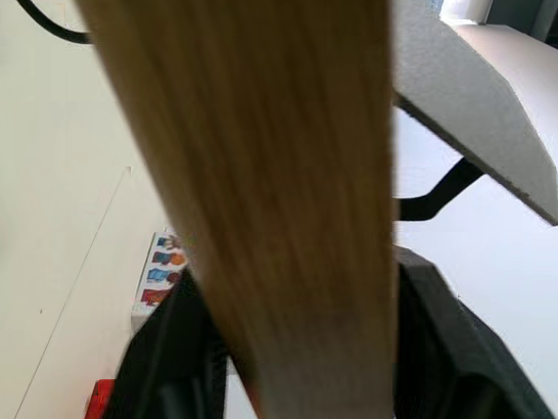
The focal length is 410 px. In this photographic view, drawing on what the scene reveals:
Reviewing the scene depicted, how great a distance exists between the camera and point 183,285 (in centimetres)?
7.1

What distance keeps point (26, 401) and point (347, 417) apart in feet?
0.893

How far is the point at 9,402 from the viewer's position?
0.235 metres

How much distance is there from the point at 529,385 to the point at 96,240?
1.201 ft

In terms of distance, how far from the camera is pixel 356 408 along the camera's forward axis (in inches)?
2.73

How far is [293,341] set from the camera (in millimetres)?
60

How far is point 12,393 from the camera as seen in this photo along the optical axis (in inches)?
9.39

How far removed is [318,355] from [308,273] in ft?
0.050

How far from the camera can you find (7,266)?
0.229m

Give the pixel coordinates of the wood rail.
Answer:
(272, 204)

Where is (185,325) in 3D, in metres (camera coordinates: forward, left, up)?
(0.063, 0.015, -0.018)

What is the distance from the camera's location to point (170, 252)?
51.3cm

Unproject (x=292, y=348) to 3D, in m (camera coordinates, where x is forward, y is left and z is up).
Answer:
(0.061, -0.002, -0.021)

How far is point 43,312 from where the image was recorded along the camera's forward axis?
0.274 meters

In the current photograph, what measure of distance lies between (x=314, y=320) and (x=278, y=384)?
0.016 meters
